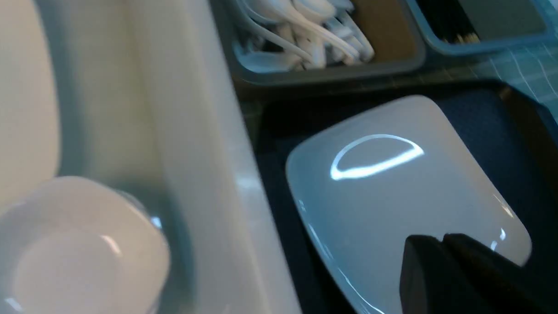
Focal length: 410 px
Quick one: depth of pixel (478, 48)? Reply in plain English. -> From where the picture was taken, pixel (478, 48) is about 46.8 centimetres away.
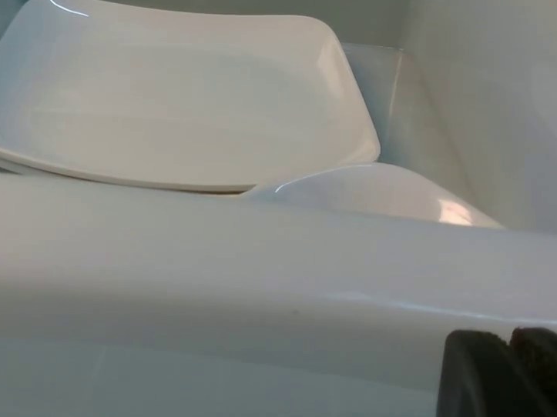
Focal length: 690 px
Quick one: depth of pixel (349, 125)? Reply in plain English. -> From where the picture was taken, pixel (349, 125) is about 43.4 centimetres away.
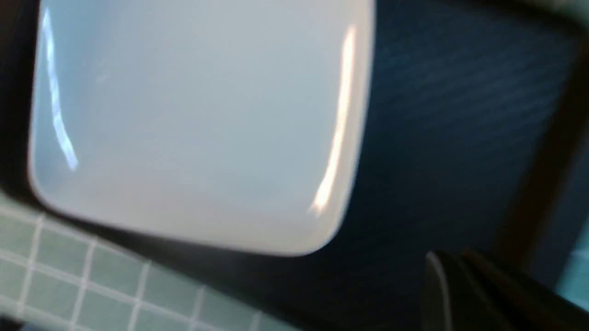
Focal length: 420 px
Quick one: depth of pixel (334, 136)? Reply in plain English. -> From where the picture was taken, pixel (334, 136) is about 30.9 centimetres away.
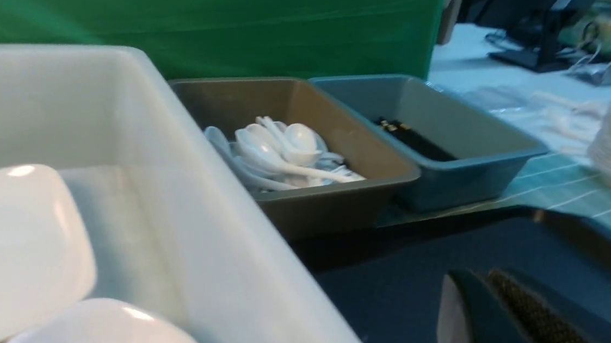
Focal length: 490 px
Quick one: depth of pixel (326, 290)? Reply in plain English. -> From where the picture was taken, pixel (326, 290) is about 47.5 centimetres away.
